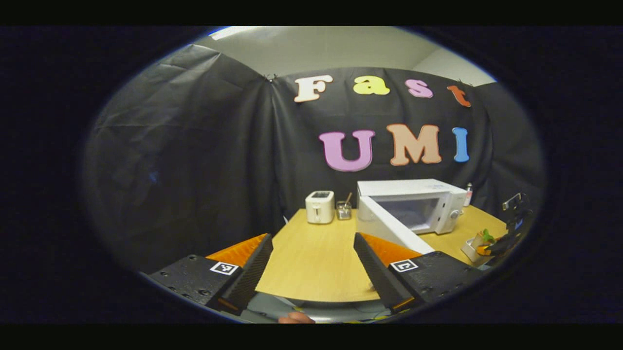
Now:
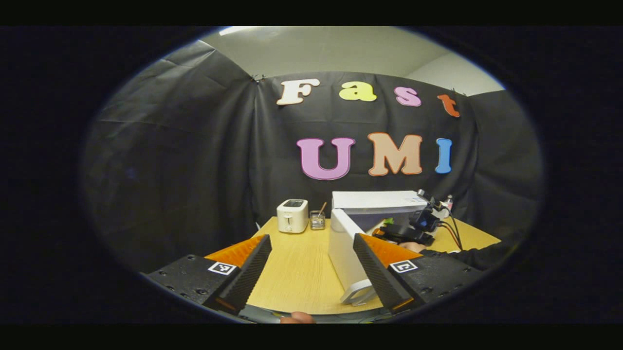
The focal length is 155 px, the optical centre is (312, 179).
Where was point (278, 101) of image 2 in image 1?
[295, 98]
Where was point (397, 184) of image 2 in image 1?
[419, 173]
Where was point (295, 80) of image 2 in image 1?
[308, 77]
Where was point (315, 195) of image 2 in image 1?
[341, 186]
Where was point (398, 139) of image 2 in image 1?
[416, 129]
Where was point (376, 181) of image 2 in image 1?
[398, 171]
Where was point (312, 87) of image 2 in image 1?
[326, 84]
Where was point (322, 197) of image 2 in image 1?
[348, 187]
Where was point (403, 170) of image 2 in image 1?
[423, 160]
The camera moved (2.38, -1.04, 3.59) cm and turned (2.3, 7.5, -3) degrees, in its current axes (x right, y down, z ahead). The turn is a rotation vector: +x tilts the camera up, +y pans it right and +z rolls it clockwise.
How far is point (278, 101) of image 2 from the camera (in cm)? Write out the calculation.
In image 1: (295, 98)
Lens distortion: too large to triangulate
Depth by eye ≈ 76.4 cm
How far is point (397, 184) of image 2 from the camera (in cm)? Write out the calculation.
In image 1: (419, 173)
Lens distortion: too large to triangulate
Depth by eye ≈ 80.6 cm
